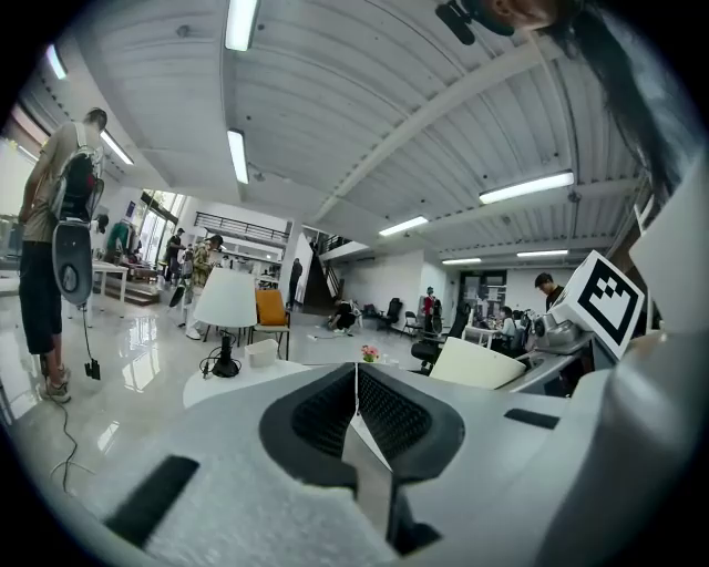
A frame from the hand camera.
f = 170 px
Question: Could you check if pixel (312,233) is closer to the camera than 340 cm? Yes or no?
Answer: No

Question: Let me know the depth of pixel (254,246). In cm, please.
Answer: 347.4 cm

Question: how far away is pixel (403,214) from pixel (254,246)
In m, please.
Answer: 3.429 m

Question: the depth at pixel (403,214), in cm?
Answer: 338.5 cm

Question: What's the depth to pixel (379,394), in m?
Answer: 0.079 m

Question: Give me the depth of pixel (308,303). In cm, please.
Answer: 540.8 cm

